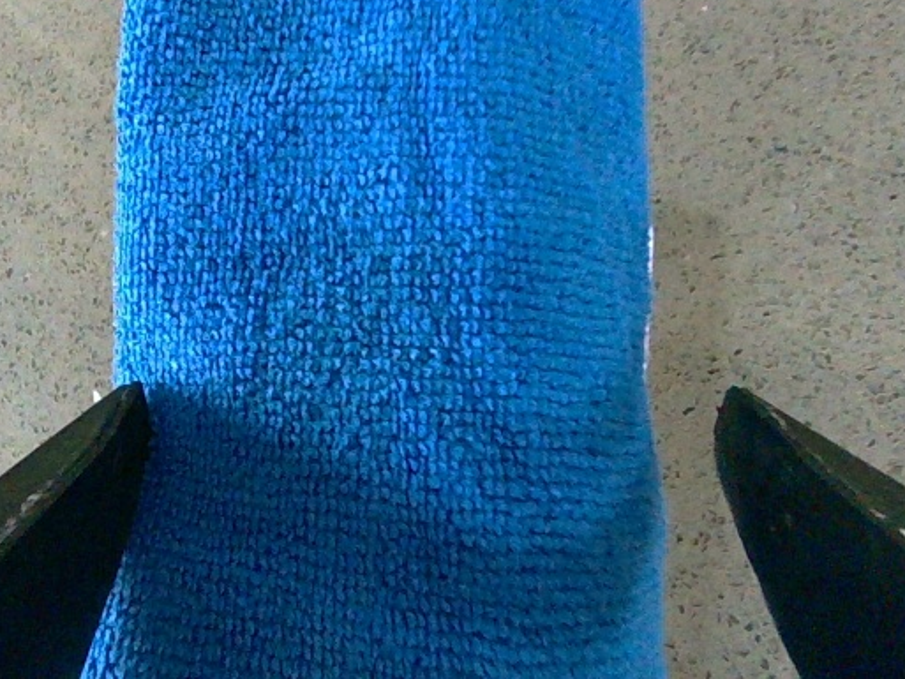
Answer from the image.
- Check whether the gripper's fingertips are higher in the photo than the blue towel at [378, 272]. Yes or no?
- no
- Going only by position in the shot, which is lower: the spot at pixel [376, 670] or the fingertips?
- the spot at pixel [376, 670]
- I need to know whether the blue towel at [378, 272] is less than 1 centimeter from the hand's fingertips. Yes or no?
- no
